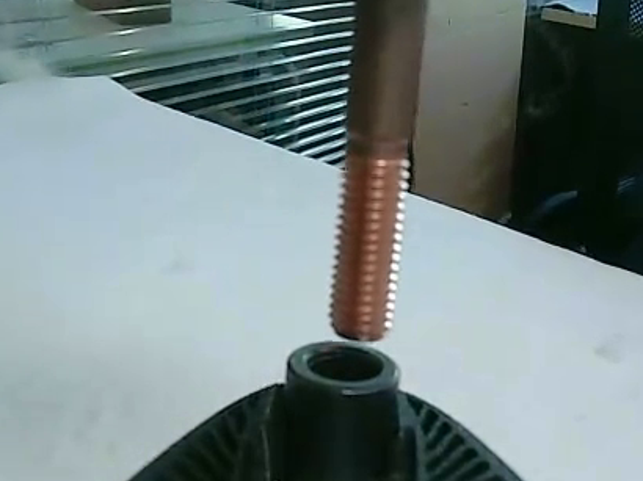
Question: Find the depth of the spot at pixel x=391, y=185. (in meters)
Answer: 0.120

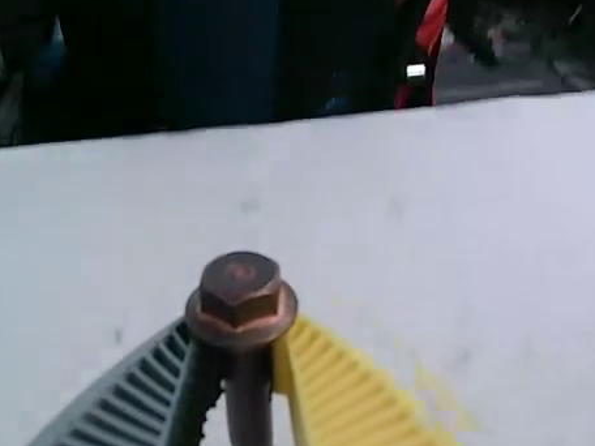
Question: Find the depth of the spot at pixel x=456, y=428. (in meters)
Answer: 0.317

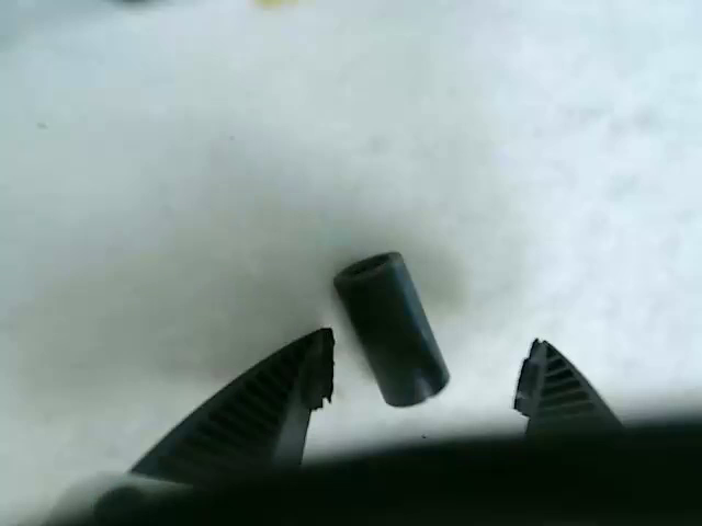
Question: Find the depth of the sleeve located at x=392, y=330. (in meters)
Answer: 0.116

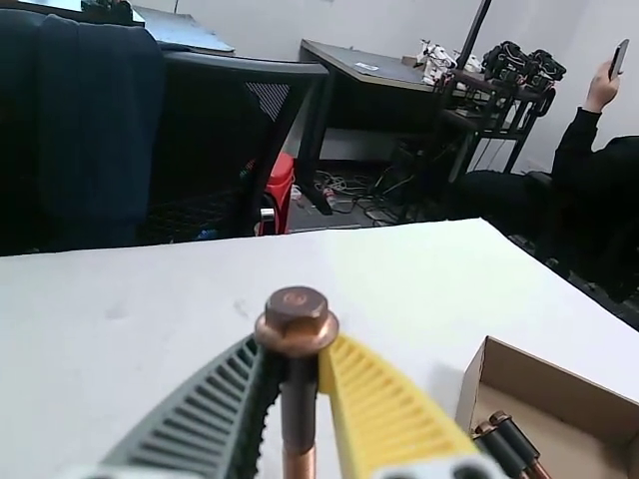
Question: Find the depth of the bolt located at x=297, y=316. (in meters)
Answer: 0.117

